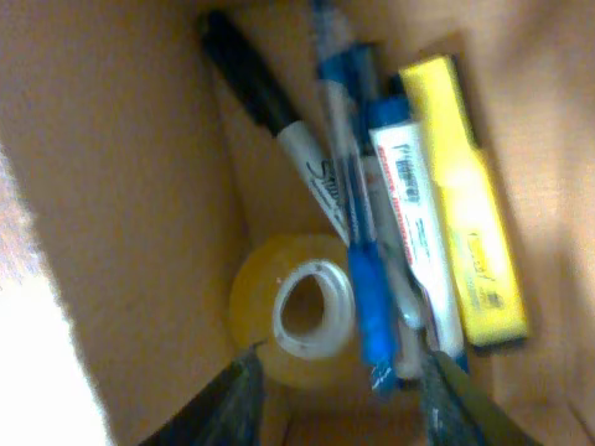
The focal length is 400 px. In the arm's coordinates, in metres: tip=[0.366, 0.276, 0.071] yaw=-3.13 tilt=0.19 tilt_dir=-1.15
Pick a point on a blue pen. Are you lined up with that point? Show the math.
Blue pen: pixel (367, 273)
Going straight down, the gripper lands at: (355, 284)
Error right in the image ≈ 0.004 m
Error up in the image ≈ 0.004 m
Image right, in the arm's axes = (cos(yaw), sin(yaw)) = (cos(-3.13), sin(-3.13)) = (-1.000, -0.012)
Image up, in the arm's axes = (-sin(yaw), cos(yaw)) = (0.012, -1.000)
Move = error right × image right + error up × image up = 0.004 × (-1.000, -0.012) + 0.004 × (0.012, -1.000) = (-0.004, -0.004) m
Target = tip + move = (0.366, 0.276) + (-0.004, -0.004) = (0.362, 0.272) m
Distance to move = √((-0.004)² + (-0.004)²) = 0.006 m
Lined up (within 0.02 m)? 0.006 < 0.02, so yes
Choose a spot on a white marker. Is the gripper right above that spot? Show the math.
White marker: pixel (410, 212)
Going straight down, the gripper lands at: (355, 284)
Error right in the image ≈ 0.018 m
Error up in the image ≈ 0.026 m
Image right, in the arm's axes = (cos(yaw), sin(yaw)) = (cos(-3.13), sin(-3.13)) = (-1.000, -0.012)
Image up, in the arm's axes = (-sin(yaw), cos(yaw)) = (0.012, -1.000)
Move = error right × image right + error up × image up = 0.018 × (-1.000, -0.012) + 0.026 × (0.012, -1.000) = (-0.018, -0.026) m
Target = tip + move = (0.366, 0.276) + (-0.018, -0.026) = (0.348, 0.250) m
Distance to move = √((-0.018)² + (-0.026)²) = 0.032 m
Lined up (within 0.02 m)? 0.032 ≥ 0.02, so no
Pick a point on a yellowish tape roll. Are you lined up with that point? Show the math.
Yellowish tape roll: pixel (293, 309)
Going straight down, the gripper lands at: (355, 284)
Error right in the image ≈ -0.023 m
Error up in the image ≈ -0.012 m
Image right, in the arm's axes = (cos(yaw), sin(yaw)) = (cos(-3.13), sin(-3.13)) = (-1.000, -0.012)
Image up, in the arm's axes = (-sin(yaw), cos(yaw)) = (0.012, -1.000)
Move = error right × image right + error up × image up = -0.023 × (-1.000, -0.012) + (-0.012) × (0.012, -1.000) = (0.023, 0.012) m
Target = tip + move = (0.366, 0.276) + (0.023, 0.012) = (0.389, 0.288) m
Distance to move = √(0.023² + 0.012²) = 0.026 m
Lined up (within 0.02 m)? 0.026 ≥ 0.02, so no
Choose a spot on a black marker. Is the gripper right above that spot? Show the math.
Black marker: pixel (262, 92)
Going straight down, the gripper lands at: (355, 284)
Error right in the image ≈ -0.036 m
Error up in the image ≈ 0.066 m
Image right, in the arm's axes = (cos(yaw), sin(yaw)) = (cos(-3.13), sin(-3.13)) = (-1.000, -0.012)
Image up, in the arm's axes = (-sin(yaw), cos(yaw)) = (0.012, -1.000)
Move = error right × image right + error up × image up = -0.036 × (-1.000, -0.012) + 0.066 × (0.012, -1.000) = (0.037, -0.066) m
Target = tip + move = (0.366, 0.276) + (0.037, -0.066) = (0.403, 0.210) m
Distance to move = √(0.037² + (-0.066)²) = 0.076 m
Lined up (within 0.02 m)? 0.076 ≥ 0.02, so no
